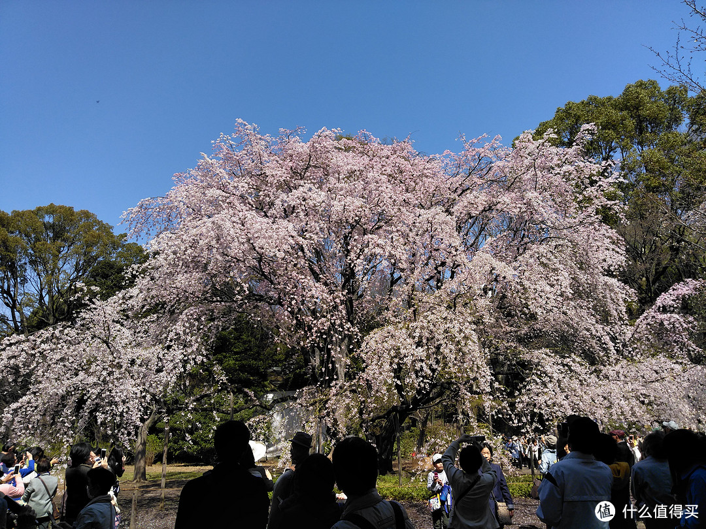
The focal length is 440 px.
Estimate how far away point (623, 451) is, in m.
4.27
